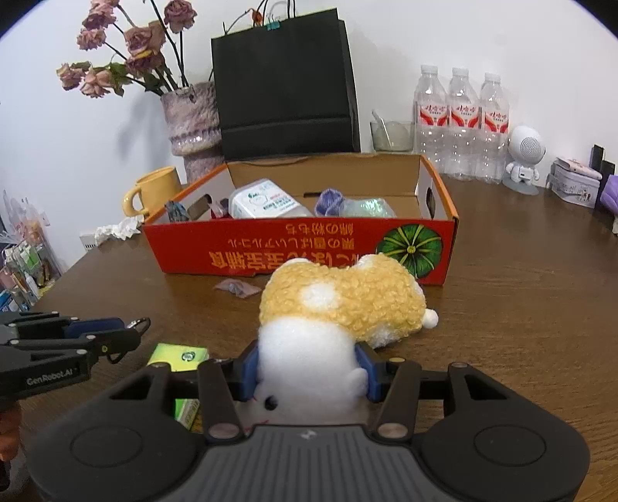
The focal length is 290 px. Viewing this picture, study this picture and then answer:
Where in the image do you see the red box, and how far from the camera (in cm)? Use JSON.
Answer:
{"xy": [301, 247], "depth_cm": 26.1}

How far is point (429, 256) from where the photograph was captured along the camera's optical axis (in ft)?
0.776

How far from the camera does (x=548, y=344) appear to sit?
6.98 inches

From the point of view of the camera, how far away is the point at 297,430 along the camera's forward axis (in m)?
0.057

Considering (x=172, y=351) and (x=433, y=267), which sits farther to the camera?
(x=433, y=267)

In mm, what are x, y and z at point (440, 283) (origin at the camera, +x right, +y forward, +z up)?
(124, 254, -4)

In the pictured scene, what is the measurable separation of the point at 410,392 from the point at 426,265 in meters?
0.192

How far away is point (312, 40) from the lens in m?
0.350

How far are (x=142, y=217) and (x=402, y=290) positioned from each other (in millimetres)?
536

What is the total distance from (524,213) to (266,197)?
0.402 meters

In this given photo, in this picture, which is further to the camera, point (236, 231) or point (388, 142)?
point (388, 142)

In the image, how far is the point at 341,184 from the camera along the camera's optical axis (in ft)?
1.451

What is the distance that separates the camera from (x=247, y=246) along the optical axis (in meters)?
0.273

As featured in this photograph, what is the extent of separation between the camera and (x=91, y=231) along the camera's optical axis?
97.2cm

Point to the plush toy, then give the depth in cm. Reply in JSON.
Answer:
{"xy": [340, 305], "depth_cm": 13.9}

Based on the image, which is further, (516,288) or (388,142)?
(388,142)

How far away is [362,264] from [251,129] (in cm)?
44.0

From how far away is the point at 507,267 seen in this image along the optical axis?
10.44 inches

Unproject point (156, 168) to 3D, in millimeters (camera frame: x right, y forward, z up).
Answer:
(-452, 714, 325)
